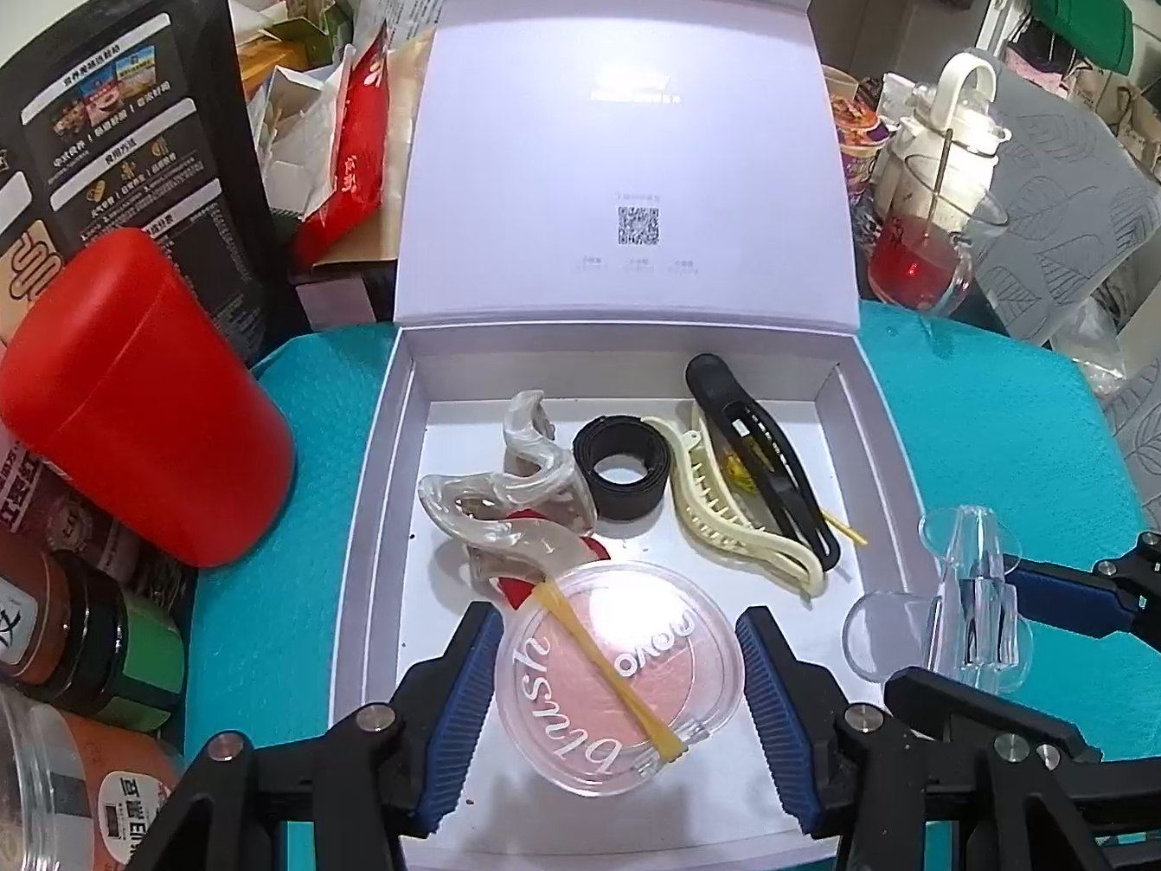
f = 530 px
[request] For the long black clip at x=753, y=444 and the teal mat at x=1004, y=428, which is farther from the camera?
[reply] The teal mat.
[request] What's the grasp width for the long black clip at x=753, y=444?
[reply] 23 mm.
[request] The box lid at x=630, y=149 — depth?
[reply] 221 mm.
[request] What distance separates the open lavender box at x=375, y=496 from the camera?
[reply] 195 mm.
